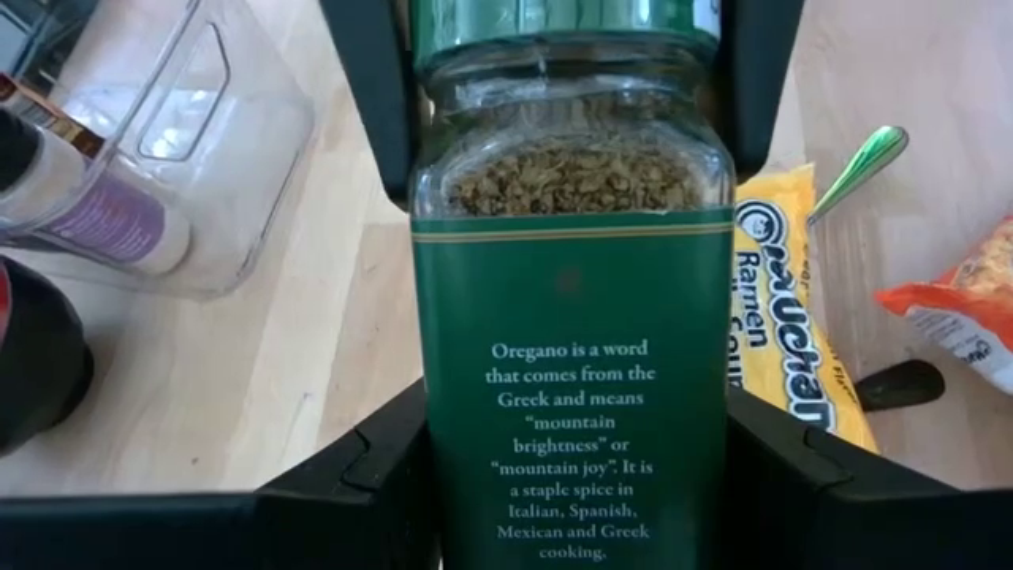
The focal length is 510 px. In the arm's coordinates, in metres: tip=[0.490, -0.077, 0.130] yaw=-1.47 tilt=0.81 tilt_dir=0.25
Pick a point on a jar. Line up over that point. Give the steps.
Jar: at (575, 173)
Spot straight below the gripper: (557, 379)
Gap right in the image: about 0.007 m
Gap up in the image: about 0.009 m
Image right, in the arm's axes = (cos(yaw), sin(yaw)) = (cos(-1.47), sin(-1.47)) = (0.101, -0.995)
Image up, in the arm's axes = (-sin(yaw), cos(yaw)) = (0.995, 0.101)
Move = gap right * image right + gap up * image up = 0.007 * (0.101, -0.995) + 0.009 * (0.995, 0.101) = (0.010, -0.006) m
Goal = tip + move = (0.490, -0.077) + (0.010, -0.006) = (0.500, -0.083) m
Distance to move = sqrt(0.010^2 + (-0.006)^2) = 0.012 m
Lined up before the move (within 0.02 m)? 0.012 < 0.02, so yes
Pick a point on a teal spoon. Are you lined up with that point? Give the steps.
Teal spoon: at (884, 144)
Spot straight below the gripper: (557, 379)
Gap right in the image: about 0.147 m
Gap up in the image: about 0.132 m
Image right, in the arm's axes = (cos(yaw), sin(yaw)) = (cos(-1.47), sin(-1.47)) = (0.101, -0.995)
Image up, in the arm's axes = (-sin(yaw), cos(yaw)) = (0.995, 0.101)
Move = gap right * image right + gap up * image up = 0.147 * (0.101, -0.995) + 0.132 * (0.995, 0.101) = (0.146, -0.133) m
Goal = tip + move = (0.490, -0.077) + (0.146, -0.133) = (0.636, -0.210) m
Distance to move = sqrt(0.146^2 + (-0.133)^2) = 0.197 m
Lined up (within 0.02 m)? 0.197 >= 0.02, so no
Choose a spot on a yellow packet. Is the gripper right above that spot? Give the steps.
Yellow packet: at (785, 366)
Spot straight below the gripper: (557, 379)
Gap right in the image: about 0.075 m
Gap up in the image: about 0.024 m
Image right, in the arm's axes = (cos(yaw), sin(yaw)) = (cos(-1.47), sin(-1.47)) = (0.101, -0.995)
Image up, in the arm's axes = (-sin(yaw), cos(yaw)) = (0.995, 0.101)
Move = gap right * image right + gap up * image up = 0.075 * (0.101, -0.995) + 0.024 * (0.995, 0.101) = (0.031, -0.072) m
Goal = tip + move = (0.490, -0.077) + (0.031, -0.072) = (0.521, -0.149) m
Distance to move = sqrt(0.031^2 + (-0.072)^2) = 0.078 m
Lined up (within 0.02 m)? 0.078 >= 0.02, so no
